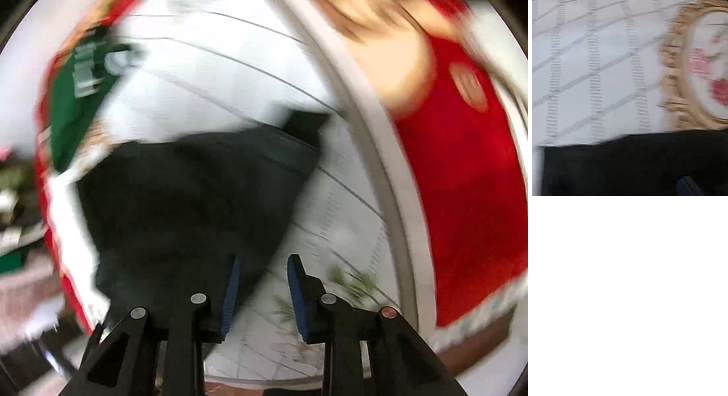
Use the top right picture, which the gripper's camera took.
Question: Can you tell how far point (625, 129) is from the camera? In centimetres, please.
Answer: Approximately 20.1 centimetres.

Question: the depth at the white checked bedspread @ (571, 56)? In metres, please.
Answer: Around 0.238 metres.

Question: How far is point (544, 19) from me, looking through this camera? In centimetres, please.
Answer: Around 26.6 centimetres.

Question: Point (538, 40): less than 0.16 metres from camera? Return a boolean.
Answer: false

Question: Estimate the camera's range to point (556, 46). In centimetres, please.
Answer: The depth is 24.5 centimetres.

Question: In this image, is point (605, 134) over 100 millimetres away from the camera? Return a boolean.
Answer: true

